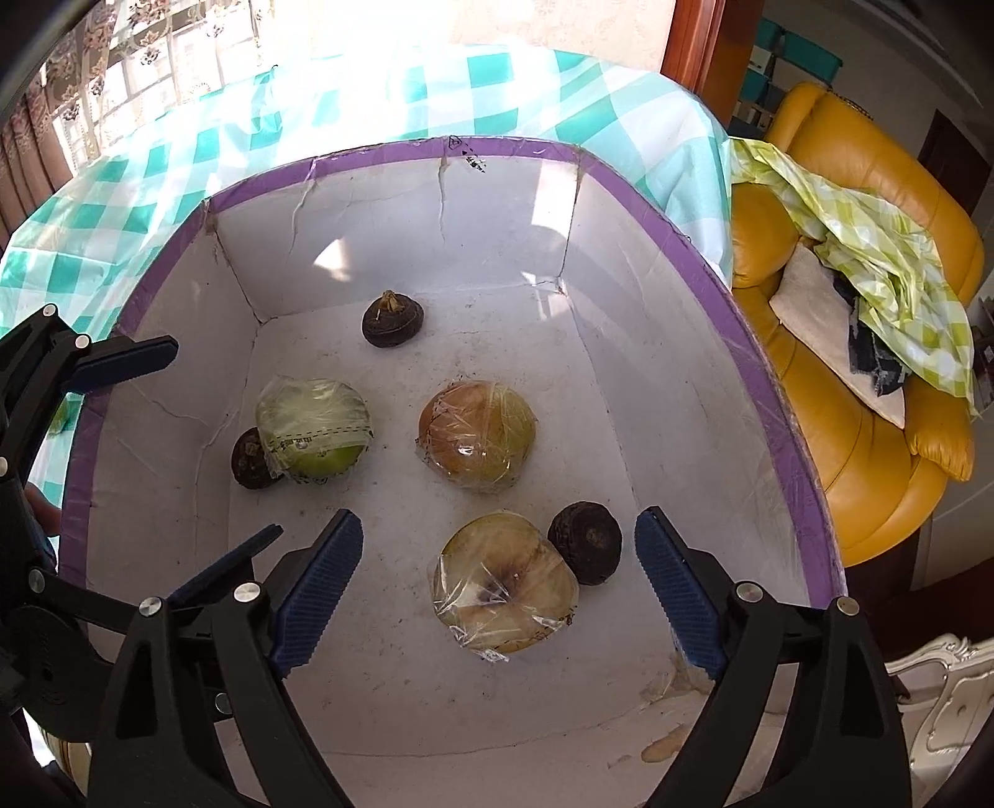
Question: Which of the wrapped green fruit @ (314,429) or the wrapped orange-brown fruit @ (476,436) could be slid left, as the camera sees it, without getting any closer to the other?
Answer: The wrapped green fruit

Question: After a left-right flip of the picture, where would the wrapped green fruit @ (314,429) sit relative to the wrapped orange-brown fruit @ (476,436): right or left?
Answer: Right

